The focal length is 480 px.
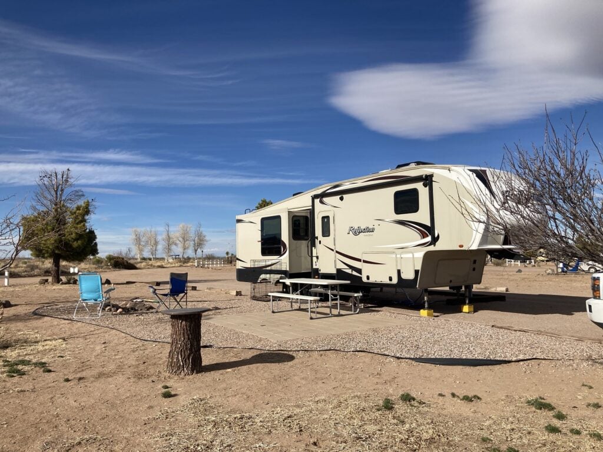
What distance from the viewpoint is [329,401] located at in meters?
4.48

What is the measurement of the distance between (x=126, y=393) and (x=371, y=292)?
34.9 feet

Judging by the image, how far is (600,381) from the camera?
5062 mm

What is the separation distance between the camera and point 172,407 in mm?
4328

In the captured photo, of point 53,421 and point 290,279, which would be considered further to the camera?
point 290,279

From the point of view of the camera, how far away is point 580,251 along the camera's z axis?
4.59m

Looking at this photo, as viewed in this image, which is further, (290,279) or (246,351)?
(290,279)

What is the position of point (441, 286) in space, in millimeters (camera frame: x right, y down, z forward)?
(2897, 1250, 9992)

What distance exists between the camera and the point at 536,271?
25547 mm

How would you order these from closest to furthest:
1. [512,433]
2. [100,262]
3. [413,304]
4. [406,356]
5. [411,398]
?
[512,433] < [411,398] < [406,356] < [413,304] < [100,262]

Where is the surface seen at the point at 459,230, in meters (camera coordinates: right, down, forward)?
(2.96, 0.08, 9.02)

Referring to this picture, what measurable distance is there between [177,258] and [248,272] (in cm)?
5398

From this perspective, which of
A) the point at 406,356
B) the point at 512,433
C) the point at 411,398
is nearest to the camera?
the point at 512,433

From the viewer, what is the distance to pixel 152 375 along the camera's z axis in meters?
5.42

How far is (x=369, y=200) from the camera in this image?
10844 millimetres

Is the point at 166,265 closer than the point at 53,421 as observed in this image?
No

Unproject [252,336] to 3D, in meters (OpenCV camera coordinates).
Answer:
(-0.79, 1.77, 7.73)

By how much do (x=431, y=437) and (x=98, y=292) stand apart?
8.20 meters

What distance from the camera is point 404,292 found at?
40.5ft

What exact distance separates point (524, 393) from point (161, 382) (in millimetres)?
3698

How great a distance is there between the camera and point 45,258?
22.3 m

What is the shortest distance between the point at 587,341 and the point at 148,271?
3289 cm

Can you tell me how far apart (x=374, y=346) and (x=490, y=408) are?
268 centimetres
